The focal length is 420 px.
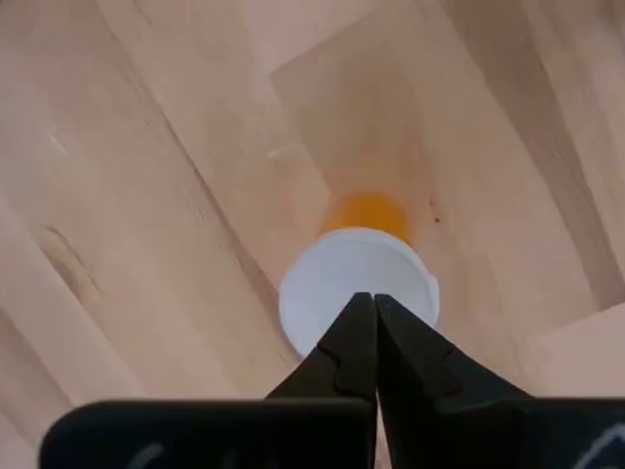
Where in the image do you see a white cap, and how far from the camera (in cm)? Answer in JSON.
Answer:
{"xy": [360, 280], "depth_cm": 11.5}

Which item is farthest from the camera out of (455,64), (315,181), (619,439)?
(315,181)

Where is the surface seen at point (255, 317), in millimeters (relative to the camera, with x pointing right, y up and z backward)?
(-27, -39, -204)

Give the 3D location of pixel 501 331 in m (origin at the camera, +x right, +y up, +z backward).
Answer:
(0.087, -0.044, -0.187)

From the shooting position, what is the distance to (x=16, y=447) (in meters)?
0.26

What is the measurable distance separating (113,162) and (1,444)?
196 millimetres

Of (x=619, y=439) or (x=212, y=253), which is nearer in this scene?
(x=619, y=439)

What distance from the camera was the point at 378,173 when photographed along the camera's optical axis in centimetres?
17.3

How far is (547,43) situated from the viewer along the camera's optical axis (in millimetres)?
149

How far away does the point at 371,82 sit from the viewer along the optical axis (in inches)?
6.41

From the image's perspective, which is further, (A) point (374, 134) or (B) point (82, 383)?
(B) point (82, 383)

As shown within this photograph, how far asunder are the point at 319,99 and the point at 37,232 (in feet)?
0.49

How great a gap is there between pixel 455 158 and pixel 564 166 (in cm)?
4.3

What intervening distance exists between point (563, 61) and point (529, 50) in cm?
1.3

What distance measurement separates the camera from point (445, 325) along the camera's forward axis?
19.0cm

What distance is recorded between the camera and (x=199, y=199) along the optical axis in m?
0.19

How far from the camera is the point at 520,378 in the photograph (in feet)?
0.63

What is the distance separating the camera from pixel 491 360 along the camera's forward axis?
0.630 feet
